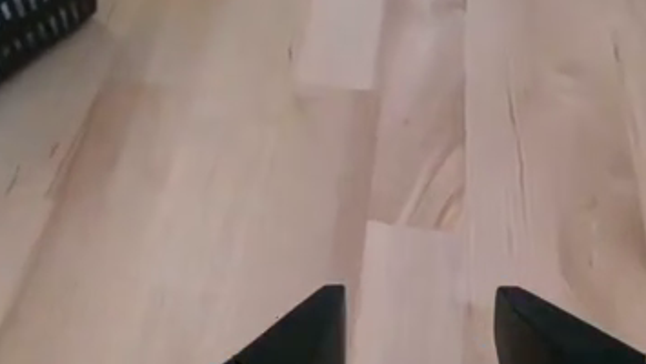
which is nearer, the surface at (368, 51) or the surface at (153, 315)
That would be the surface at (153, 315).

Distance of the surface at (153, 315) relative to the surface at (404, 328)? (in centimetres)
They're about 10.3 cm apart.

What's the range from the camera to the surface at (375, 261)? (in centimetres)
Roughly 26.0 cm from the viewpoint.

Along the viewing direction, how far away is the surface at (204, 128)? (in centimetres)
The surface at (204, 128) sits about 29.5 cm away.

As seen in the photo, which lies farther from the camera: the surface at (404, 328) or the surface at (586, 135)?
I'd go with the surface at (586, 135).

Quick one: depth of the surface at (592, 266)? (in centimetres)
That's 26.5 cm.

